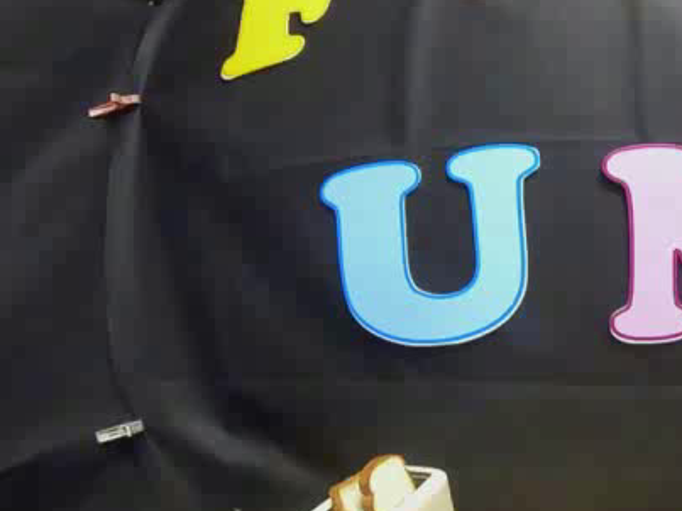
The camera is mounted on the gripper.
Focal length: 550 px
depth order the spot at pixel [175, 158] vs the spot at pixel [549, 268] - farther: the spot at pixel [175, 158]
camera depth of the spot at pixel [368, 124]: 867 millimetres
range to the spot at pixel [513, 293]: 750 millimetres
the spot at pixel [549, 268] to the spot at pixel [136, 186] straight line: 826 millimetres
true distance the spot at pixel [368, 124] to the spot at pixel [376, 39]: 178 millimetres
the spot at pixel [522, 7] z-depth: 770 millimetres
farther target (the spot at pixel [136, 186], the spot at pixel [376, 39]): the spot at pixel [136, 186]
